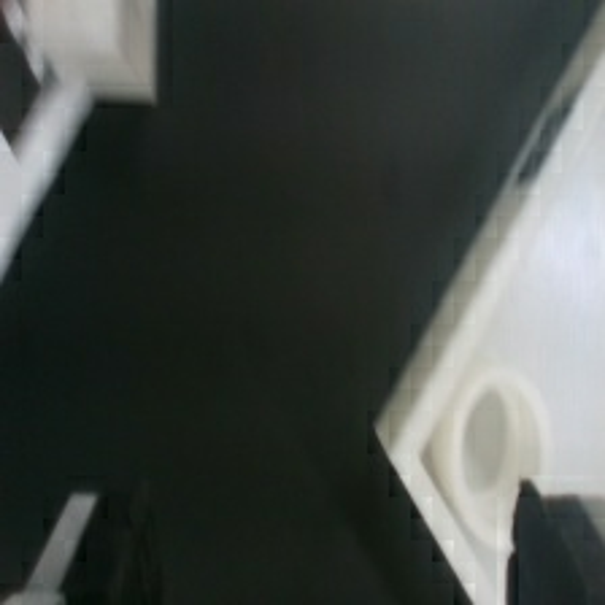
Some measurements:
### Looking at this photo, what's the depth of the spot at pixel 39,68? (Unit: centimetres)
17.0 cm, roughly.

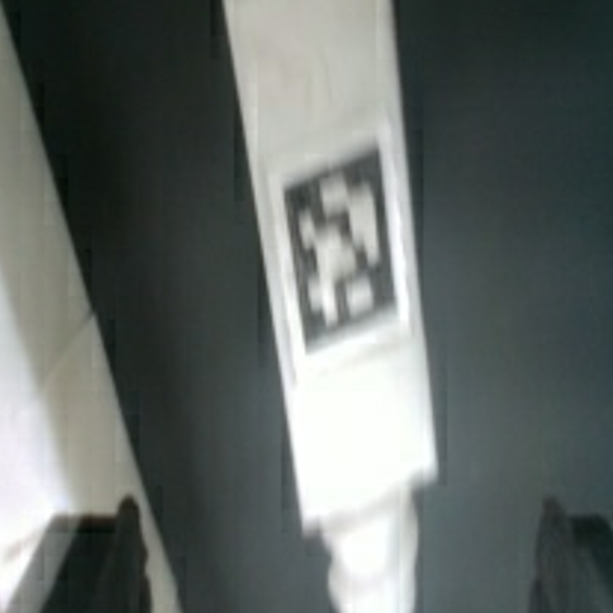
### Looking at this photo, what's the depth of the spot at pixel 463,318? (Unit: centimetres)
12.7 cm, roughly.

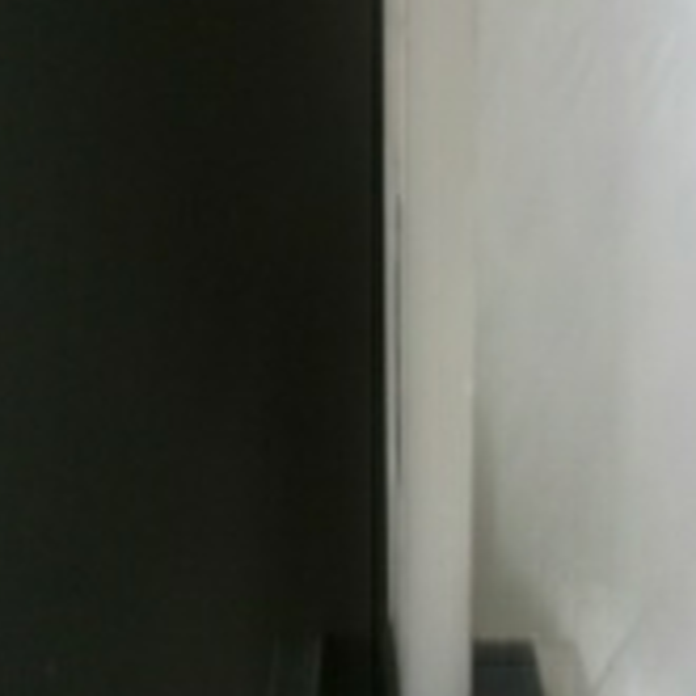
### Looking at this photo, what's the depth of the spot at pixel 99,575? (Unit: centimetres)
10.8 cm, roughly.

